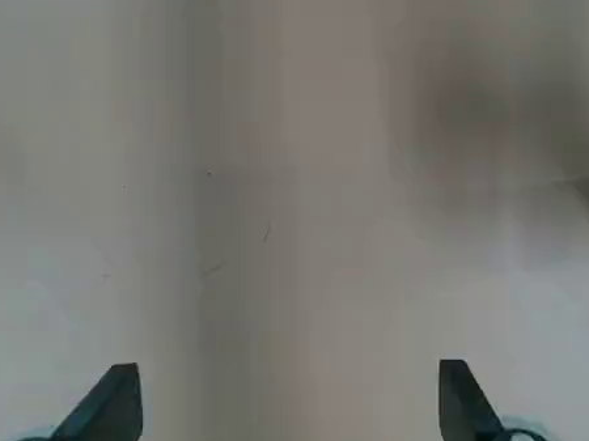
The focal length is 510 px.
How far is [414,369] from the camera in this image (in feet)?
2.00

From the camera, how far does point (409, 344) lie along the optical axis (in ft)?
1.99

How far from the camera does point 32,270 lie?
2.060ft

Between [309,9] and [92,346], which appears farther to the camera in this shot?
[92,346]

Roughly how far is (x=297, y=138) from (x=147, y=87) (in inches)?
7.50

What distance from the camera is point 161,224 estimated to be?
2.019 feet

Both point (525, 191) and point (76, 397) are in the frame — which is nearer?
point (525, 191)

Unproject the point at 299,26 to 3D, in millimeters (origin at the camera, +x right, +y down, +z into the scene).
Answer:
(5, -232, 591)

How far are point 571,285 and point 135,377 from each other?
58.2 centimetres

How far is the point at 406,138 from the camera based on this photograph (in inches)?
23.31

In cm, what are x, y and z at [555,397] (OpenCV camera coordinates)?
(31.3, 21.2, 60.2)

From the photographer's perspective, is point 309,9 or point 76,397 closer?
point 309,9

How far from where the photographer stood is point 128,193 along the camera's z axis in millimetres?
615

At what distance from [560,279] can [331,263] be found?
0.901ft

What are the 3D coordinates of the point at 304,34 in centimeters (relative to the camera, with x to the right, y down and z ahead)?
(1.2, -22.2, 59.2)

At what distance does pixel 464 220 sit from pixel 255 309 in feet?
0.88

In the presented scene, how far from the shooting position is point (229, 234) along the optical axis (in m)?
0.61

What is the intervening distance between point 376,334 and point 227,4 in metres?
0.43

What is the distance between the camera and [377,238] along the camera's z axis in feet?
1.97

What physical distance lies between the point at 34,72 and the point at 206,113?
0.21m

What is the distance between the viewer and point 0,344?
0.64m
